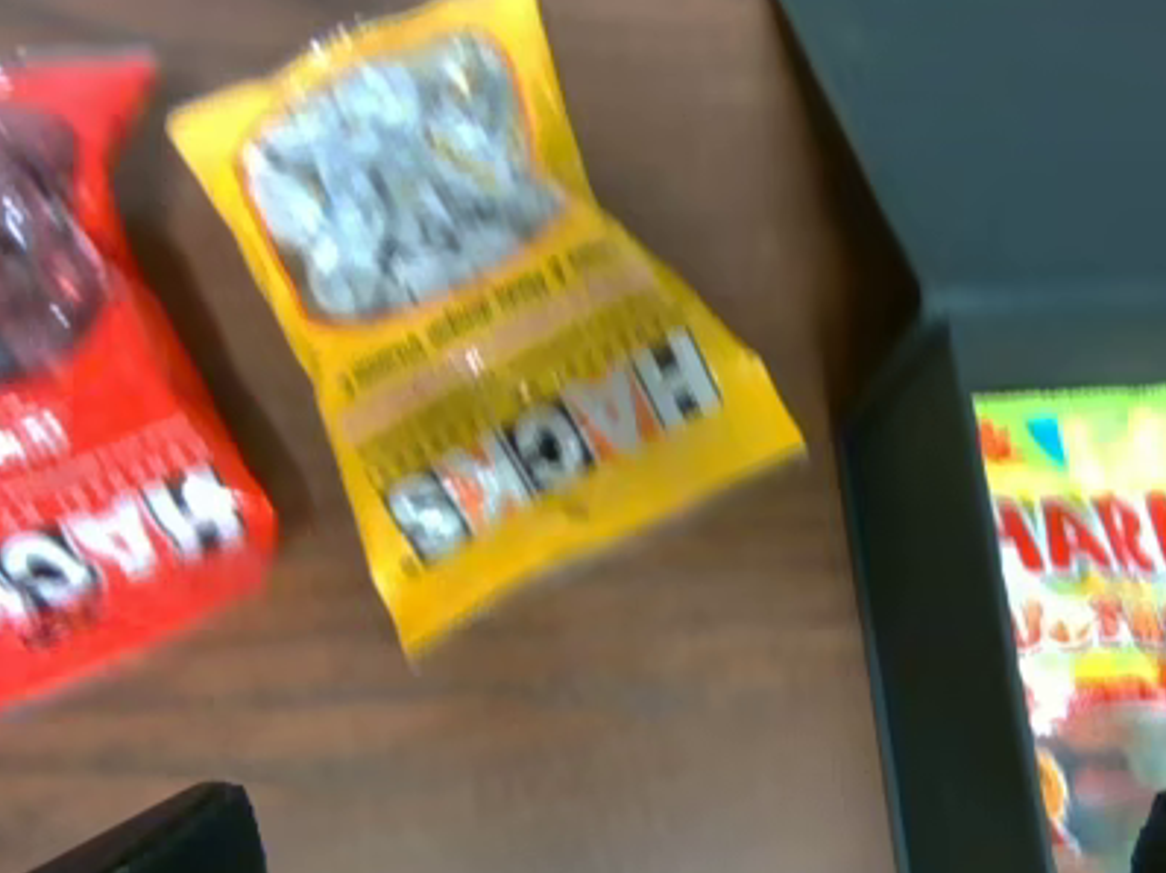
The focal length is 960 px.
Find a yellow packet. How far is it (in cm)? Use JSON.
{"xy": [549, 402], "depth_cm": 23.9}
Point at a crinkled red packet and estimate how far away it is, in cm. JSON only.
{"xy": [33, 519], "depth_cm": 21.7}
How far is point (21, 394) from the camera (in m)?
0.218
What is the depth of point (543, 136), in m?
0.252
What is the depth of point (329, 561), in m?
0.250
